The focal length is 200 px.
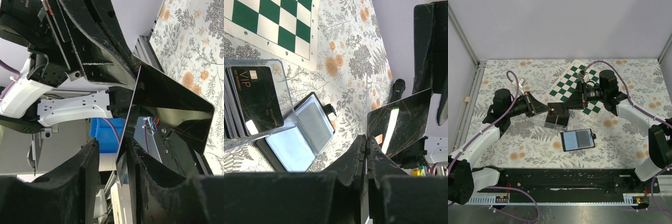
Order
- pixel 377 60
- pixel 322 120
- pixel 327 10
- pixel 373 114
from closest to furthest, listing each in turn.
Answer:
pixel 373 114
pixel 322 120
pixel 327 10
pixel 377 60

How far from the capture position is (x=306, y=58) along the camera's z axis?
416mm

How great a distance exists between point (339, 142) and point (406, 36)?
50.7 centimetres

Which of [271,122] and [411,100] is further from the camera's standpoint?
[271,122]

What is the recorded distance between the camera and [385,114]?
15.4cm

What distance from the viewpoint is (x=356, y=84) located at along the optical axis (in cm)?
56.3

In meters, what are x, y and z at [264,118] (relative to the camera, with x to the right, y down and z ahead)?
(-0.092, 0.009, 0.282)

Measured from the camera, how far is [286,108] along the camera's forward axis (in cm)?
36.2

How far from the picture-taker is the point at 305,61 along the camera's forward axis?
1.351 feet

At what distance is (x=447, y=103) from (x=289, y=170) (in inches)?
10.53

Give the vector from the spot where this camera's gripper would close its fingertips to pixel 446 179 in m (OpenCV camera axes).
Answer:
(-0.004, -0.009, -0.117)

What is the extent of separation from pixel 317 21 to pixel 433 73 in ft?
1.080

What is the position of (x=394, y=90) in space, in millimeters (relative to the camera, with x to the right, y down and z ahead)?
(225, -81, 743)

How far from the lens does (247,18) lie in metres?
0.325

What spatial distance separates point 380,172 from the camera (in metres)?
0.078

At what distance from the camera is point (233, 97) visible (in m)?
0.260

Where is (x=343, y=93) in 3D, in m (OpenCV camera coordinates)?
(0.020, -0.047, 0.505)

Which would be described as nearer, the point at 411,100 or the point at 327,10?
the point at 411,100

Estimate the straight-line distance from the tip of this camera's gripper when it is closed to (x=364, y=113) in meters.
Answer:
0.433

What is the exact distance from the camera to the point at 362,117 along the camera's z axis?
1.858 feet

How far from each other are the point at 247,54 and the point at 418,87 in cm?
25.6

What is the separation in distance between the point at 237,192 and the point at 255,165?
297 millimetres

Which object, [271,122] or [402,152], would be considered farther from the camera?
[402,152]

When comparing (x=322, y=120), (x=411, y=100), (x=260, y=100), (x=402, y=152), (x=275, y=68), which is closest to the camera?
(x=411, y=100)

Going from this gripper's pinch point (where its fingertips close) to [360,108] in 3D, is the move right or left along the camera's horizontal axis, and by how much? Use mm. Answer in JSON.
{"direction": "right", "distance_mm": 49}

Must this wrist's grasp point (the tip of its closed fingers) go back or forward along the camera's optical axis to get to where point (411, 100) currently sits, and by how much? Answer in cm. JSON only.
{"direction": "forward", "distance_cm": 2.3}

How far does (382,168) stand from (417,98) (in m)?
0.114
